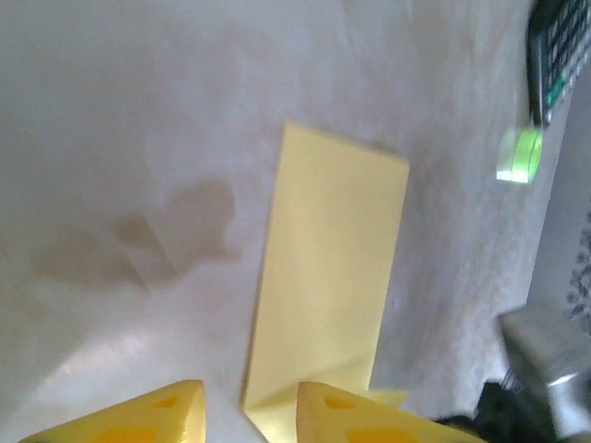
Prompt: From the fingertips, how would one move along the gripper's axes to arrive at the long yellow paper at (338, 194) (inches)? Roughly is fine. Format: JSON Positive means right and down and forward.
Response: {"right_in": 1, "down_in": -1, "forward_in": 4}

